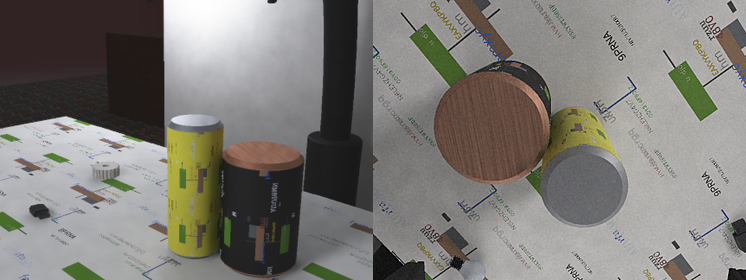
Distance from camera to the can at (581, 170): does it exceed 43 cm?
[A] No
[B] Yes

[A] No

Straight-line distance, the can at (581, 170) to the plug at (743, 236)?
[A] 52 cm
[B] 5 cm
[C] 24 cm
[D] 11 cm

[C] 24 cm

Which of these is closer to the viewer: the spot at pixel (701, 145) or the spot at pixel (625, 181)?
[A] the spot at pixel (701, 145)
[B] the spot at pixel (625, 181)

[B] the spot at pixel (625, 181)

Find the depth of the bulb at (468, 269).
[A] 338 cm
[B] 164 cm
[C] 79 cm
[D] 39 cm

[D] 39 cm

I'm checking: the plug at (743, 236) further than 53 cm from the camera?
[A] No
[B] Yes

[A] No

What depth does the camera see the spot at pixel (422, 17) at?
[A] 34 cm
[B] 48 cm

[A] 34 cm

